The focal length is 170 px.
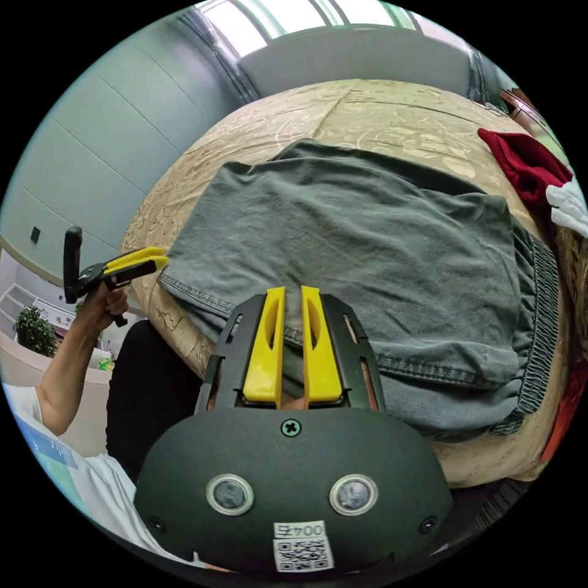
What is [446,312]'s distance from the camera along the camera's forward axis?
0.386 feet

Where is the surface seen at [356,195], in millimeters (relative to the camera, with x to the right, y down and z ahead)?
(77, -132, 188)

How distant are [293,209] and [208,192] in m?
0.23

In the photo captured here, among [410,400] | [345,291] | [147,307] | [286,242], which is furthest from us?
[147,307]

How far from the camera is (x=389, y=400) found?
10.4 centimetres

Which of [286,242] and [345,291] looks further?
[286,242]

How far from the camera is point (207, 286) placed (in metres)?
0.22

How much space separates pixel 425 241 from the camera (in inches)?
5.64

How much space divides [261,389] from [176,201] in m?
0.69

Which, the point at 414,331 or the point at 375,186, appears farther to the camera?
the point at 375,186

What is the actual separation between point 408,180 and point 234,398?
29.5 cm

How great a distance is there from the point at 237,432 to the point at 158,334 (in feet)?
1.35

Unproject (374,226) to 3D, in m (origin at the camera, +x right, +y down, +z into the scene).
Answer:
(0.088, -0.081, 0.169)

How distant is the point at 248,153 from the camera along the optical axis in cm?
37.5

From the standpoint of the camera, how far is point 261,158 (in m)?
0.34

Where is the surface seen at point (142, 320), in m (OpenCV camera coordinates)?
(-0.400, 0.057, 0.337)

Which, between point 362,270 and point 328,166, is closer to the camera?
point 362,270

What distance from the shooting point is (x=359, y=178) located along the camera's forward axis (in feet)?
0.62

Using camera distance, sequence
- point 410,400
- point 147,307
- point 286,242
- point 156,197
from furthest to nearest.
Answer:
point 156,197 > point 147,307 > point 286,242 > point 410,400

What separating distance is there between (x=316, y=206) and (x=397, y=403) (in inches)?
8.98

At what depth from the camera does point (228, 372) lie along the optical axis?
68 millimetres

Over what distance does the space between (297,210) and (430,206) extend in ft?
0.56

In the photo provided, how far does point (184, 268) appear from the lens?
0.27 meters
